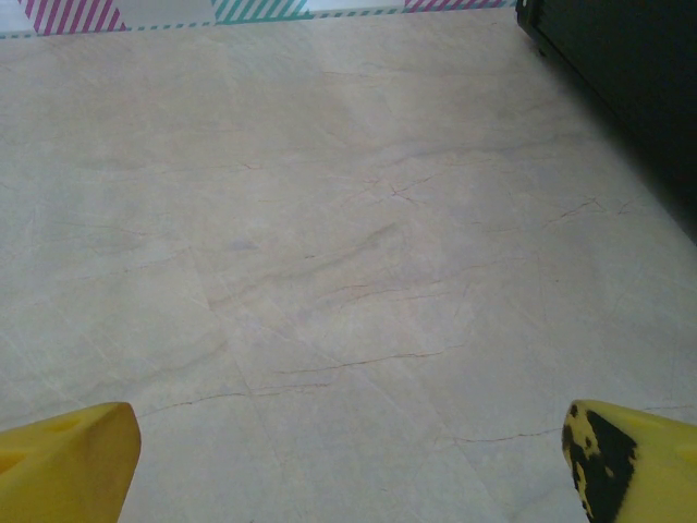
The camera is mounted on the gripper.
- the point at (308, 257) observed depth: 202 mm
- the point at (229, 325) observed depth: 182 mm
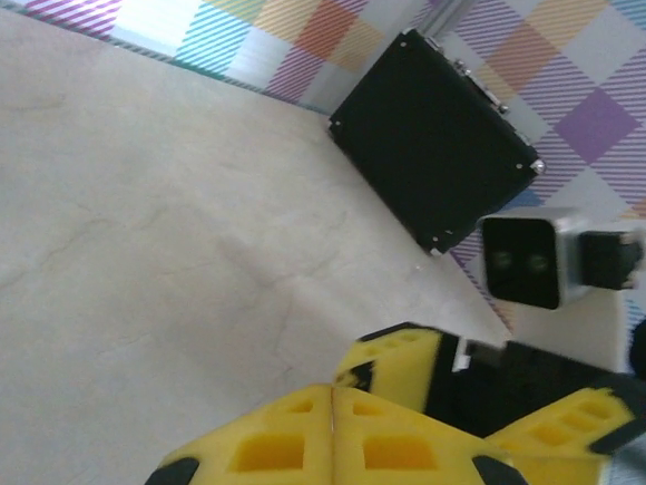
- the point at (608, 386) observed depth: 153 mm
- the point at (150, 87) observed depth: 501 mm
